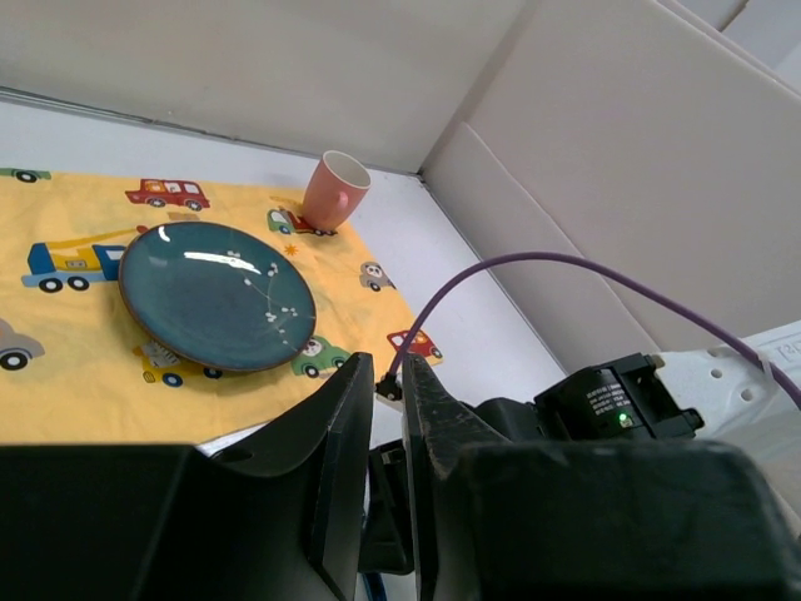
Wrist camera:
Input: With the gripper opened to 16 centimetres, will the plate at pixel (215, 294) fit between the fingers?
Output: no
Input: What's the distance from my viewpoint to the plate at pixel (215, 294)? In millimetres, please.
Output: 549 millimetres
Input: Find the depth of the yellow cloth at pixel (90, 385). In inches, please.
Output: 16.4 inches
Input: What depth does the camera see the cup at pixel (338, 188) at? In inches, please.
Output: 27.2 inches
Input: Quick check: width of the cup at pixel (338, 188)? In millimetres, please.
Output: 77 millimetres
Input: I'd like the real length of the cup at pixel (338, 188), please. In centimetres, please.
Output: 11.9 centimetres
